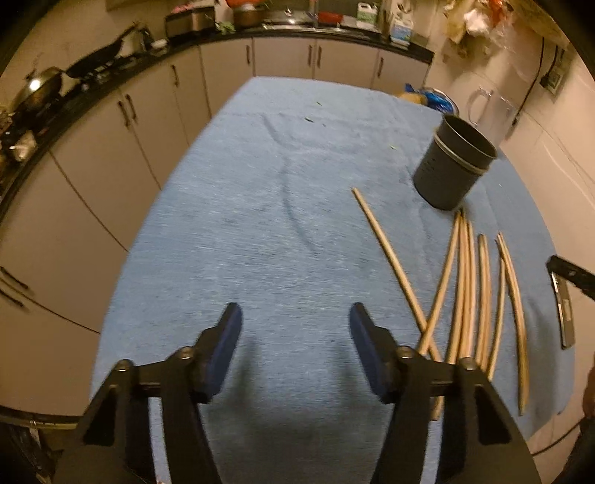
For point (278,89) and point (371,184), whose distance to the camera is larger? point (278,89)
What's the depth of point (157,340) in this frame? around 5.9 inches
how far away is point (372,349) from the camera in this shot around 3.2 inches
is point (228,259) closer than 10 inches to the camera yes
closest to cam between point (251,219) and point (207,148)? point (251,219)
